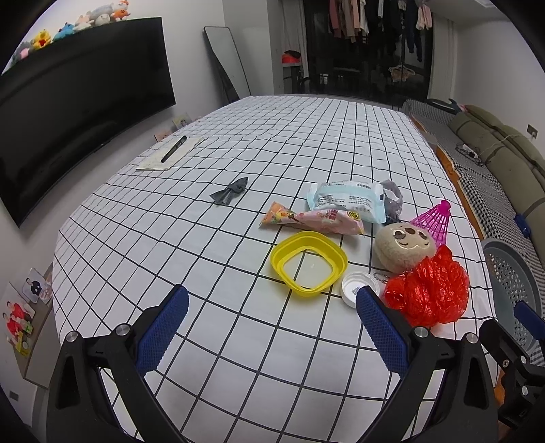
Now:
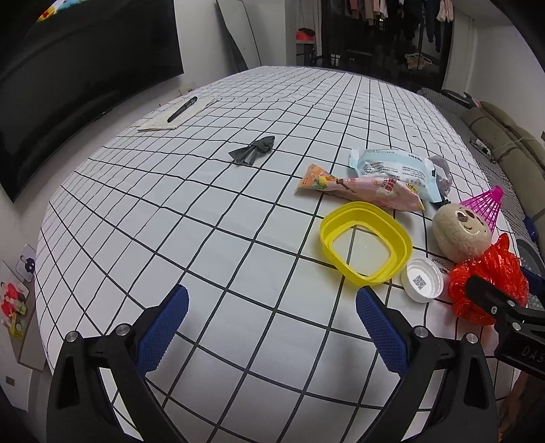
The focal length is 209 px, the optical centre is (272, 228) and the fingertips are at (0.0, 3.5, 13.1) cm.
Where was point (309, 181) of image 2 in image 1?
[268, 217]
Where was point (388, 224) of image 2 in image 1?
[331, 247]
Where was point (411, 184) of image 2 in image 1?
[354, 211]
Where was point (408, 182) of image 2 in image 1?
[352, 210]
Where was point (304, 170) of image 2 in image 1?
[268, 207]
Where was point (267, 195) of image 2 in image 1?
[238, 230]
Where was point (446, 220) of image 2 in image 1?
[381, 240]
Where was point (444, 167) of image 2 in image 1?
[394, 190]
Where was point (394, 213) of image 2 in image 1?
[342, 237]
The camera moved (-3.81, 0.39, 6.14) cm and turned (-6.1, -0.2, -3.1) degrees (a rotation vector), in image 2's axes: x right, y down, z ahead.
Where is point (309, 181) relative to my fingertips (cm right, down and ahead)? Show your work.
Same point in image 1: (268, 217)
Lens distortion: small
Corrected for the turn = (268, 217) rotated by (6.1, 0.2, 3.1) degrees = (270, 194)
Parallax in x = 270 - 309 = -39 px
Pixels from centre = 270 - 272 = -2 px
Depth = (focal length * move right - pixels from centre * move ahead) / parallax = (209 * (-3.81) - (-2) * 6.14) / (-39) = (-796.29 - (-12.28)) / (-39) = -784.01 / (-39) = 20.1 cm
Right of the camera = (x - centre x) * depth / focal length = (309 - 272) * 20.1 / 209 = 3.6 cm
Down from the camera = (y - centre y) * depth / focal length = (181 - 228) * 20.1 / 209 = -4.5 cm
From the fingertips = (right, down, depth) - fingertips = (3.6, -4.5, 20.1) - (0.0, 3.5, 13.1) = (3.6, -8.0, 7.0) cm
Would the fingertips close on that exact spot? no
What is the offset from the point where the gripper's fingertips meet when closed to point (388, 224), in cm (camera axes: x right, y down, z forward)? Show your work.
Same point in image 1: (331, 247)
Lens distortion: too large to triangulate
Depth by eye ~ 16.6 cm
Right of the camera ~ 10.3 cm
Down from the camera ~ -0.3 cm
From the fingertips = (right, down, depth) - fingertips = (10.3, -0.3, 16.6) - (0.0, 3.5, 13.1) = (10.3, -3.8, 3.5) cm
Would the fingertips close on that exact spot? no
